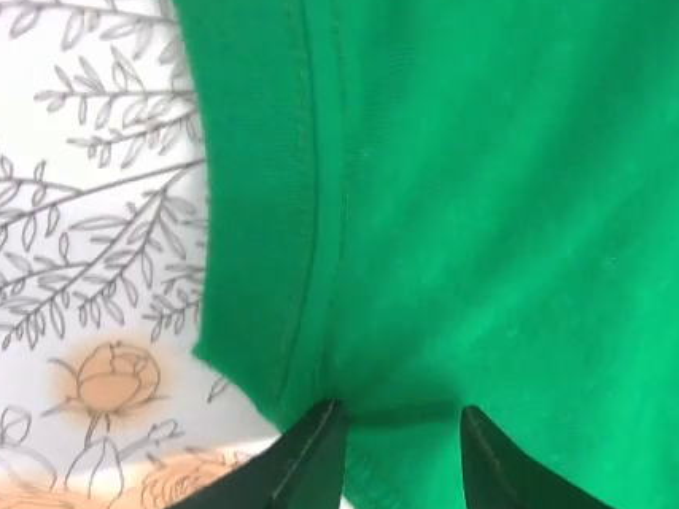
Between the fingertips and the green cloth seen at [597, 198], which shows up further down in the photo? The fingertips are further down in the photo.
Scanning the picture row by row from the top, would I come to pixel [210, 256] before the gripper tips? Yes.
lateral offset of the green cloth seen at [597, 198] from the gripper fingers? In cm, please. That's 4.3 centimeters to the right.
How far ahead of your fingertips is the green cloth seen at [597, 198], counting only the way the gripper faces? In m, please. That'd be 0.028 meters.
